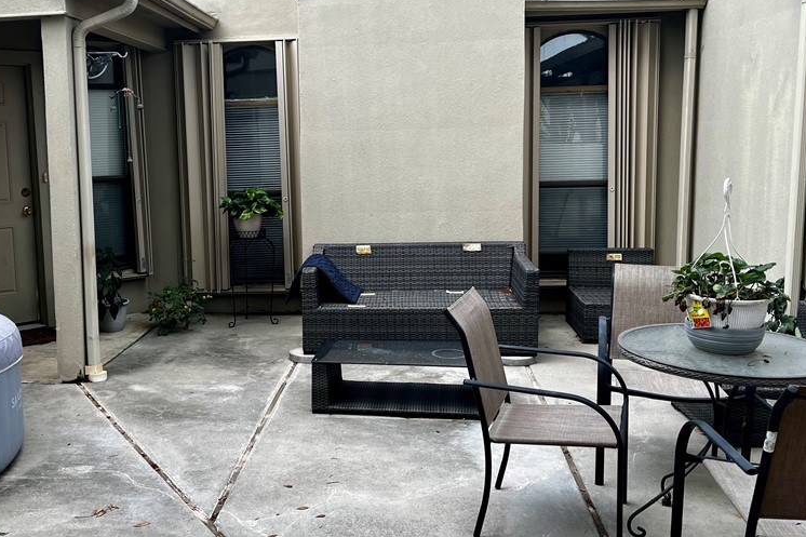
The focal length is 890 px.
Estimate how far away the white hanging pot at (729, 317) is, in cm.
374.8
